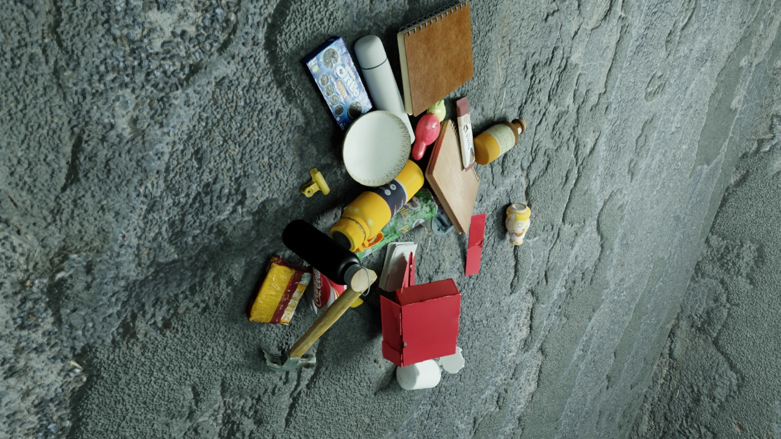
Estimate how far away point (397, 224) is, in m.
1.13
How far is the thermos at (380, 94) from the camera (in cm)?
105.2
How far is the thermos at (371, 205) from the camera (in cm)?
108.3
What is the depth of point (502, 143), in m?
1.27
